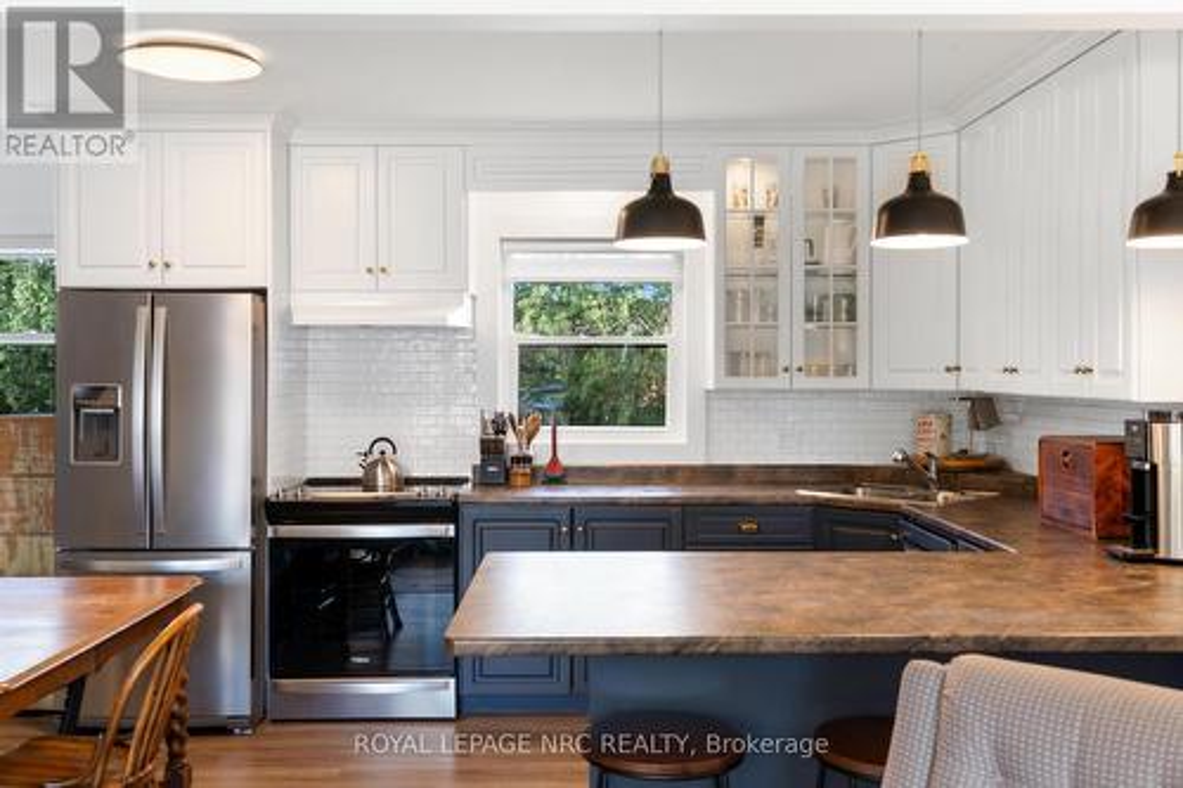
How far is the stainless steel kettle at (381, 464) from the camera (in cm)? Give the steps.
Edge pixels: (381, 435), (381, 492)
True size: about 25.8 cm
Size in the image = 492 - 435 = 57 px
Focal length: about 1050 px
Depth = focal length * true size / size in the image = 1050 * 25.8 / 57 = 475.3 cm
